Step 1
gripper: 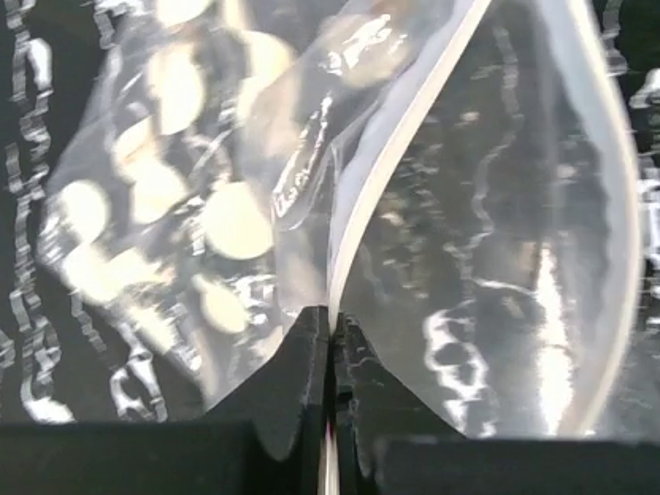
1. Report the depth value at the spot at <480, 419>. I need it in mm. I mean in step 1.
284
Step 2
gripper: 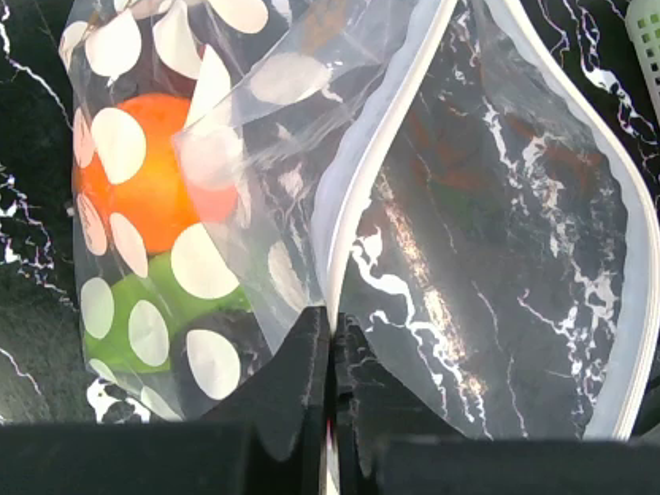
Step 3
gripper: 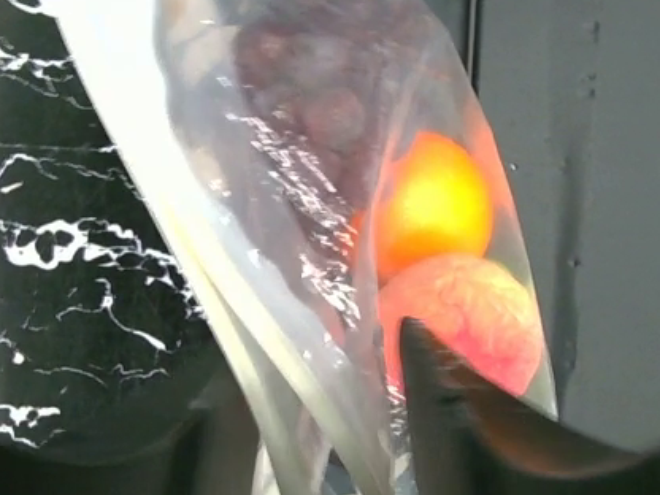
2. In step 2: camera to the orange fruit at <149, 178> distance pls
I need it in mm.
251
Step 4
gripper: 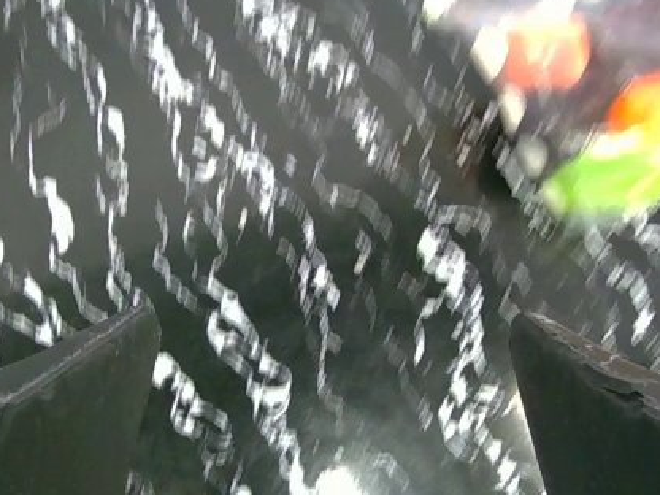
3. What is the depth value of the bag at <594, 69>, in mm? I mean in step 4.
483
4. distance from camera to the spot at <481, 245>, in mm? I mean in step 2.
406
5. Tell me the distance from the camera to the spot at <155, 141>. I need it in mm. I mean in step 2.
252
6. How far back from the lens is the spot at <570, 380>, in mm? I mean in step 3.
326
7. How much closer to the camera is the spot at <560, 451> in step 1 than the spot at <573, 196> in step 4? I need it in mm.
425
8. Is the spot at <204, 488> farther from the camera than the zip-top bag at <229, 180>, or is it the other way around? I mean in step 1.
zip-top bag at <229, 180>
